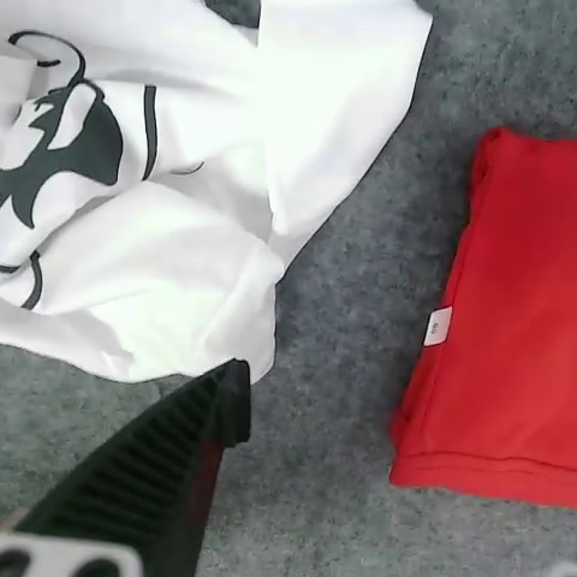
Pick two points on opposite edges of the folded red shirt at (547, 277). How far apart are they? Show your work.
Real size ≈ 16.8 cm
Endpoints: (518, 500), (565, 140)
Size in the image = √((565 - 518)² + (500 - 140)²) = 363 px
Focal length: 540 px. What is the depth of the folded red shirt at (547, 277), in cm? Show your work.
Depth = focal length · real size / size in the image = 540 · 16.8 / 363 = 25.0 cm
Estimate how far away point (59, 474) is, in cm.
26.1
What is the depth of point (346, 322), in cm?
25.7
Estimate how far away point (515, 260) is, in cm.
23.1
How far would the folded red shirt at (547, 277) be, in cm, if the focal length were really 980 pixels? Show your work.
Depth = focal length · real size / size in the image = 980 · 16.8 / 363 = 45.4 cm
